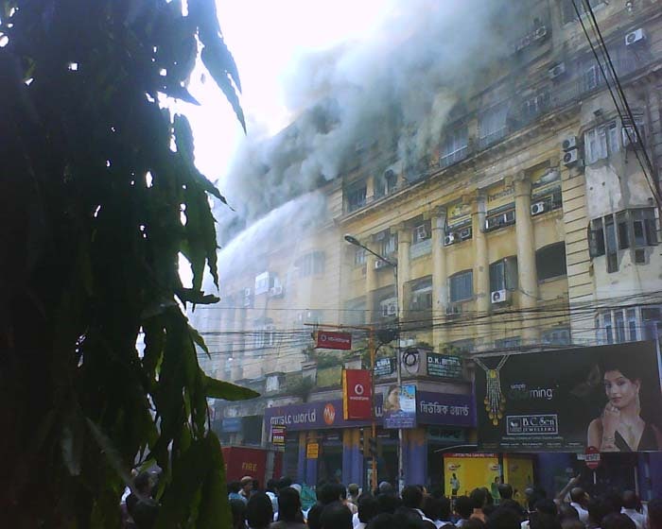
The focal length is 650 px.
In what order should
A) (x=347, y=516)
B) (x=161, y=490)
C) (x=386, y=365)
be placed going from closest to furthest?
(x=161, y=490), (x=347, y=516), (x=386, y=365)

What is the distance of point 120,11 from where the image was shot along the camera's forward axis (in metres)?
1.41

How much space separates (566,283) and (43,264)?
1929 cm

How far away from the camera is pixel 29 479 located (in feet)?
3.67

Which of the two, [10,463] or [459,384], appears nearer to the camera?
[10,463]

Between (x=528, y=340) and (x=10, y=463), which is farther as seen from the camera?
(x=528, y=340)

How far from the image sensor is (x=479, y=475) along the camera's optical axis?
15023mm

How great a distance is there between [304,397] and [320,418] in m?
2.54

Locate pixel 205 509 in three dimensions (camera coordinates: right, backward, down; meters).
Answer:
(-0.24, -1.23, 0.47)

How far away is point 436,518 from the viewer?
211 inches

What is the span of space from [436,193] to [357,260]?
588 cm

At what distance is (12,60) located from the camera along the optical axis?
1.23 metres

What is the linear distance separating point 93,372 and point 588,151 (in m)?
19.2

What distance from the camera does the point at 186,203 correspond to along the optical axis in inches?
55.9

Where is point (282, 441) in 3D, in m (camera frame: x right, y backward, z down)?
(-1.41, -18.75, 5.15)

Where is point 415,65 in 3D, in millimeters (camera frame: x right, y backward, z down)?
(3513, -26812, -8264)

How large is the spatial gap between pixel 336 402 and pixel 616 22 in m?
14.2

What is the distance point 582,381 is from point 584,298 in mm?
4212

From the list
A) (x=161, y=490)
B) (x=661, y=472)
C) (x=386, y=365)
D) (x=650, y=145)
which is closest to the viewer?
(x=161, y=490)

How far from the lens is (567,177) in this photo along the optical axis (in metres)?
19.2

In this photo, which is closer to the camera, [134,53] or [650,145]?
[134,53]

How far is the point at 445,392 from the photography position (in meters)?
18.9

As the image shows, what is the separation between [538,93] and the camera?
20.8 m
